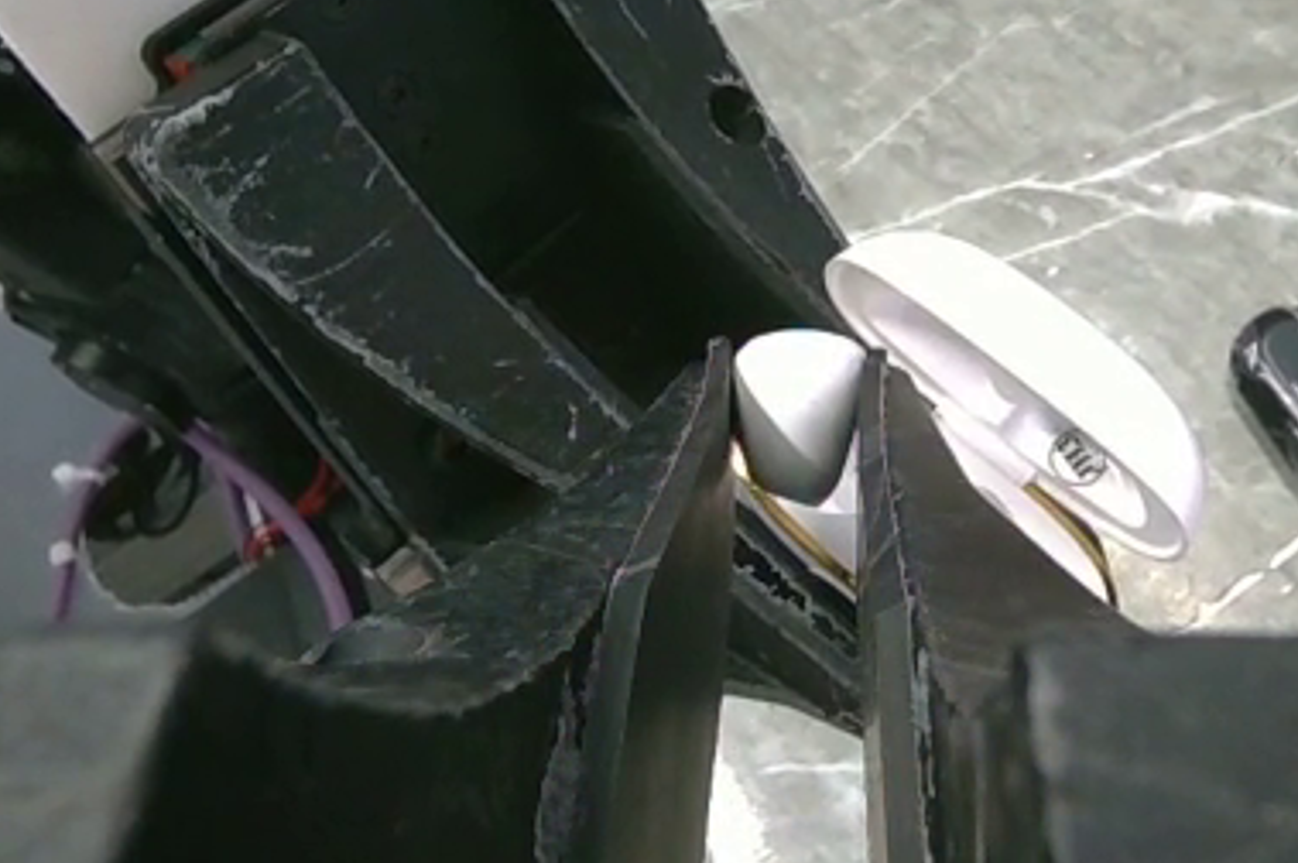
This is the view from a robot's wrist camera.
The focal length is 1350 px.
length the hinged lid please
It's 5.3 cm long.
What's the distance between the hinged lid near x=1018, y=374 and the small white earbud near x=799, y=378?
I'd say 3.0 cm.
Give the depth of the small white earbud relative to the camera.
About 14.0 cm from the camera.
